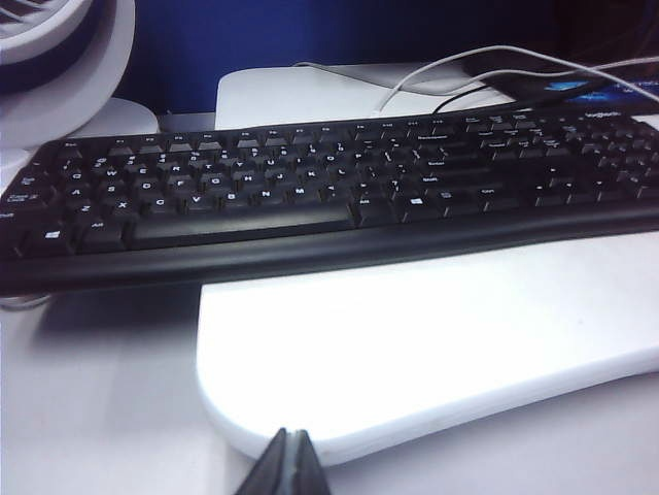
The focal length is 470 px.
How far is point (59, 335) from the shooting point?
0.197m

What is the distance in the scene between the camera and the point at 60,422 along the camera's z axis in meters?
0.167

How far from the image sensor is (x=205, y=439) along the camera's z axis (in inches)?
6.47

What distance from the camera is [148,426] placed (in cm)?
16.8

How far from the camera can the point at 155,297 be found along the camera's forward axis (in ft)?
0.706

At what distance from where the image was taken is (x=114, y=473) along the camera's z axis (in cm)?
15.4

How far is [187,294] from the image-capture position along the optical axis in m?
0.218

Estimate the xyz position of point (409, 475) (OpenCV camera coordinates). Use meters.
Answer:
(0.024, 0.076, 0.158)

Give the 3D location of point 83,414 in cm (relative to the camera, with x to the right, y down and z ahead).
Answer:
(-9.2, 6.0, 17.0)

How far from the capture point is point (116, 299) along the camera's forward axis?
0.213 meters

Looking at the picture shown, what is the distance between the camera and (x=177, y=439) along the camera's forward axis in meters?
0.164
